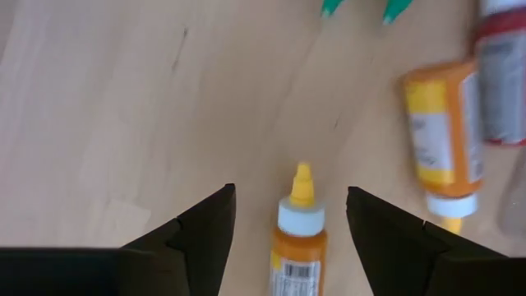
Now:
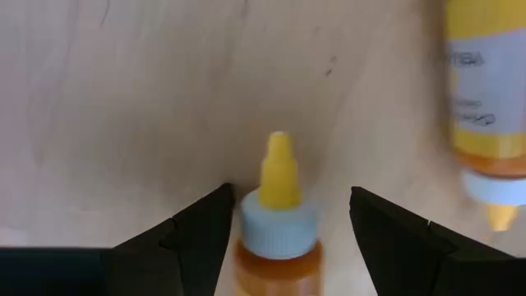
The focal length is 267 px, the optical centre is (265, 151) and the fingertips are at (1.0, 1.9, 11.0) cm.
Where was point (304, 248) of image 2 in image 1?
[315, 232]
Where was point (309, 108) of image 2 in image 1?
[322, 148]
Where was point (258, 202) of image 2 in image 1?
[288, 202]
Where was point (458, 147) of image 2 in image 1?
[421, 177]
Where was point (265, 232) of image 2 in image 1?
[292, 218]
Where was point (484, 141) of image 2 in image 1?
[434, 173]
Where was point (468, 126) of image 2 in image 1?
[425, 164]
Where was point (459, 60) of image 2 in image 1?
[416, 126]
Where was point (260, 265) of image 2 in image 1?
[288, 238]
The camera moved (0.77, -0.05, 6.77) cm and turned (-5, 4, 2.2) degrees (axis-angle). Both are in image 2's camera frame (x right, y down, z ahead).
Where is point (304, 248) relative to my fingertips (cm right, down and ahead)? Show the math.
Same point in image 1: (315, 232)
Lens distortion: small
Corrected for the turn = (315, 232) rotated by (5, -4, -2.2) degrees = (298, 205)
Shift in y = 205 - 248 = -43 px
Pixels from centre = 205 - 151 = 54 px
Depth = (focal length * move down - pixels from centre * move ahead) / shift = (267 * (-0.05) - 54 * 6.77) / (-43) = (-13.35 - 365.58) / (-43) = -378.93 / (-43) = 8.8 cm
Right of the camera = (x - centre x) * depth / focal length = (304 - 265) * 8.8 / 267 = 1.3 cm
Down from the camera = (y - centre y) * depth / focal length = (248 - 151) * 8.8 / 267 = 3.2 cm
From the fingertips = (right, down, depth) - fingertips = (1.3, 3.2, 8.8) - (1.0, 1.9, 11.0) = (0.3, 1.3, -2.2) cm
Would the fingertips close on that exact spot? yes
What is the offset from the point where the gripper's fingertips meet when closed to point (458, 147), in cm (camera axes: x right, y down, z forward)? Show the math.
Same point in image 1: (421, 177)
Lens distortion: small
Corrected for the turn = (421, 177) rotated by (5, -4, -2.2) degrees = (397, 148)
Shift in x = 397 - 458 = -61 px
Pixels from centre = 397 - 265 = 132 px
Depth = (focal length * move right - pixels from centre * move ahead) / shift = (267 * 0.77 - 132 * 6.77) / (-61) = (205.59 - 893.64) / (-61) = -688.05 / (-61) = 11.3 cm
Right of the camera = (x - centre x) * depth / focal length = (458 - 265) * 11.3 / 267 = 8.2 cm
Down from the camera = (y - centre y) * depth / focal length = (147 - 151) * 11.3 / 267 = -0.2 cm
From the fingertips = (right, down, depth) - fingertips = (8.2, -0.2, 11.3) - (1.0, 1.9, 11.0) = (7.2, -2.1, 0.3) cm
Would the fingertips close on that exact spot? no
